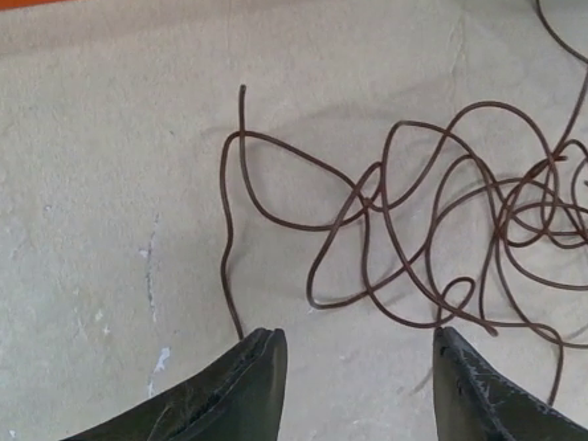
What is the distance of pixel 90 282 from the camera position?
0.199m

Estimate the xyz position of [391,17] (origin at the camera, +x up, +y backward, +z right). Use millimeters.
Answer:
(81, -227, 39)

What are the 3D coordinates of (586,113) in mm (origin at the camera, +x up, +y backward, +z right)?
(50, -245, 134)

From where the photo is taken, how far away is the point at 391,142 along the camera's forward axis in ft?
0.734

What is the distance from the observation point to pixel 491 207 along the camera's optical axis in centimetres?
22.7

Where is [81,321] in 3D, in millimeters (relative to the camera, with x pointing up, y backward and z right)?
(-33, -198, -68)

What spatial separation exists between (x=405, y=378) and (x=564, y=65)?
0.511ft

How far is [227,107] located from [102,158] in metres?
0.045

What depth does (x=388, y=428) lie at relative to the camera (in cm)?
21.7

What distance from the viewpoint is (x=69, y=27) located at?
203mm

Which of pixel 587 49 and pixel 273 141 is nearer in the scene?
pixel 273 141

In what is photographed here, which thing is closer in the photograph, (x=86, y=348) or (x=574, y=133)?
(x=86, y=348)

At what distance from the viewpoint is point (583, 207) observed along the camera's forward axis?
242mm

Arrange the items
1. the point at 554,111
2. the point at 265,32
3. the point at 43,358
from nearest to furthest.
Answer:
the point at 43,358 → the point at 265,32 → the point at 554,111

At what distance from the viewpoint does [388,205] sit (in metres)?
0.222

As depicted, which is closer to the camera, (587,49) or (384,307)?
(384,307)

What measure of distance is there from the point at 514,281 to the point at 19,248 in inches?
7.26

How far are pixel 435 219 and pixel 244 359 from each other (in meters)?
0.131

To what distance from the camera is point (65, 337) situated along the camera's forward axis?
0.197 m

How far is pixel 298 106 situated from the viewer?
0.217 meters

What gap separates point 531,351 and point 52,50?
214 mm

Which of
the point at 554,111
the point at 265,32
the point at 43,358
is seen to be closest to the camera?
the point at 43,358

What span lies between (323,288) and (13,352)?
0.336 feet
